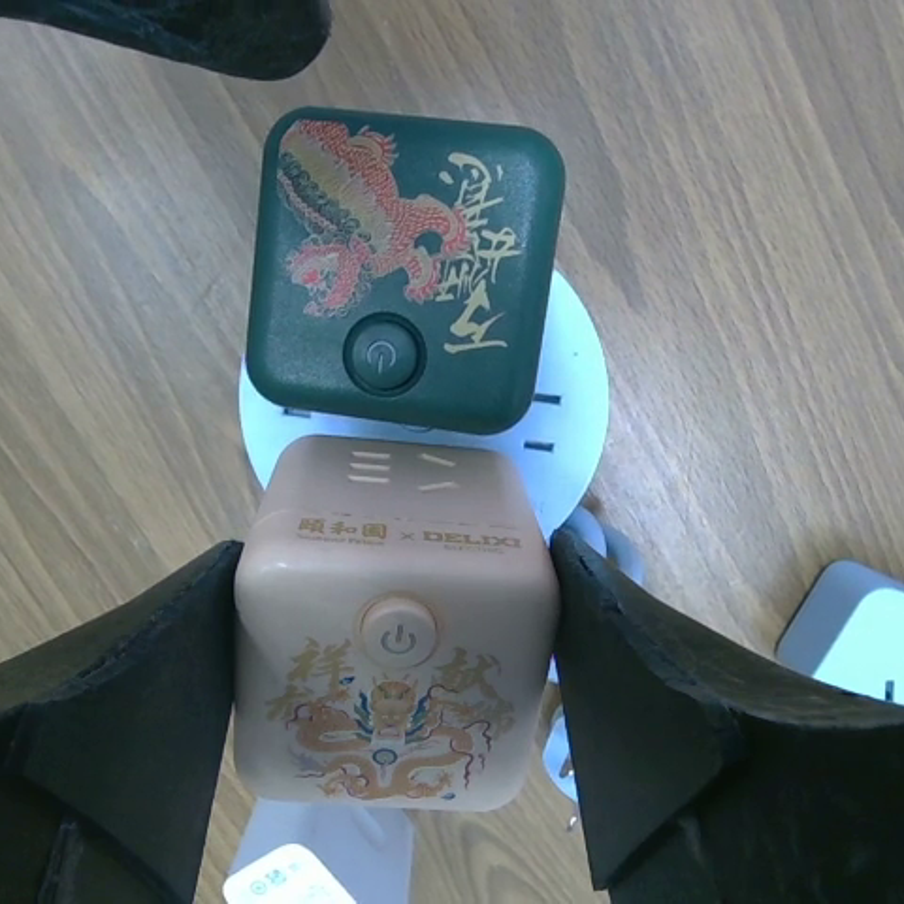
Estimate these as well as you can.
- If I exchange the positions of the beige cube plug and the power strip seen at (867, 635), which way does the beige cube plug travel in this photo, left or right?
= right
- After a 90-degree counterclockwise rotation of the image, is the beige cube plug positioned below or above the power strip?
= below
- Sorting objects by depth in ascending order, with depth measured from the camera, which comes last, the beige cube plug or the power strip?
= the power strip
